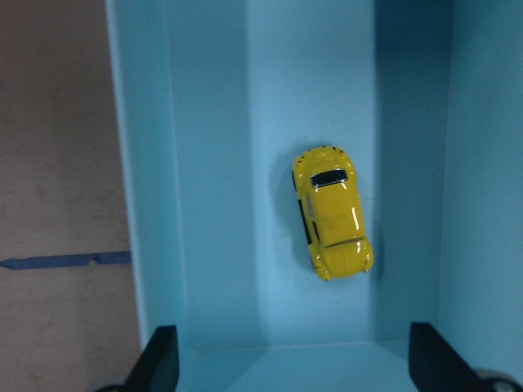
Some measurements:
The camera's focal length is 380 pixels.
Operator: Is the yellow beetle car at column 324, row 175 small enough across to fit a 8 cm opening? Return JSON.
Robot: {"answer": true}
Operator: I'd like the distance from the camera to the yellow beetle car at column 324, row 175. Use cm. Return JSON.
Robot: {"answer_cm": 27.1}
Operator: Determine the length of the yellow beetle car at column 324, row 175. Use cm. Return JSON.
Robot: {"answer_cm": 10.0}
